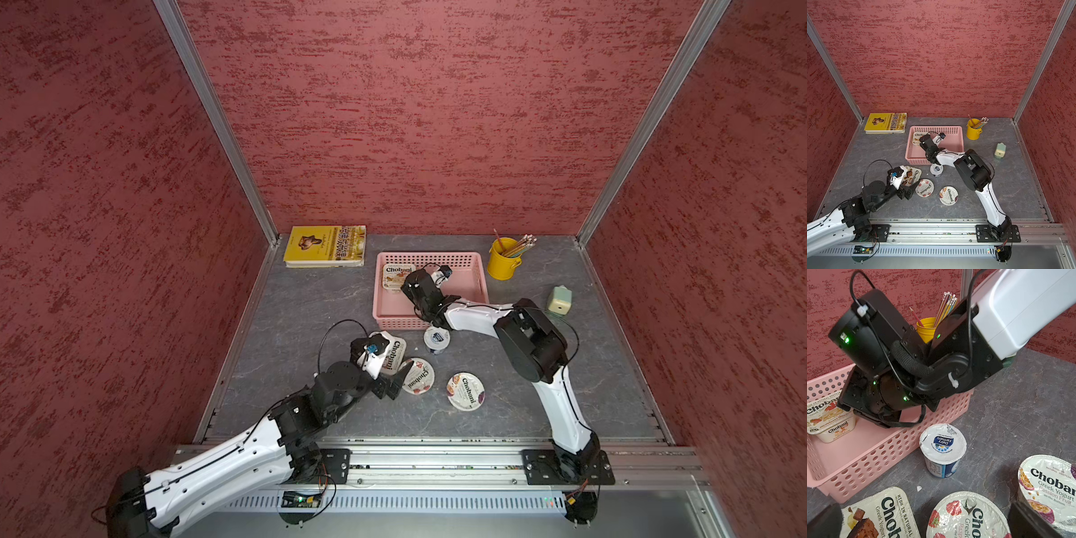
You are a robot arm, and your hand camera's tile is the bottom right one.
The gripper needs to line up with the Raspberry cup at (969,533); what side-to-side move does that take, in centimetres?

5.1 cm to the right

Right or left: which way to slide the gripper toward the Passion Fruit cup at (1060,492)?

Right

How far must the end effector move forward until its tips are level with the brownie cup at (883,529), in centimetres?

6.8 cm

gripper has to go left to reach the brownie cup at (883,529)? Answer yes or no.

Yes

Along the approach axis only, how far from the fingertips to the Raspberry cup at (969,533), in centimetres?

6.0 cm

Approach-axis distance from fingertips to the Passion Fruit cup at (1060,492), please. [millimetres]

95 mm

